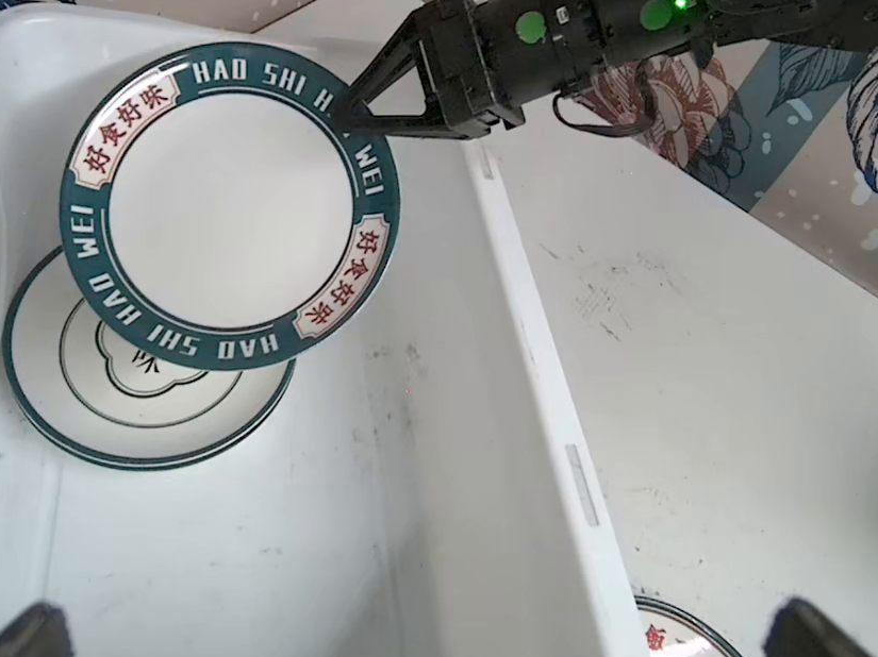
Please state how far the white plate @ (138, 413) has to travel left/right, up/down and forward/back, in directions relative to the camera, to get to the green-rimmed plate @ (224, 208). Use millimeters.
64 mm right, 120 mm up and 40 mm back

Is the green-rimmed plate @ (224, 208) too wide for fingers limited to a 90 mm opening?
Yes

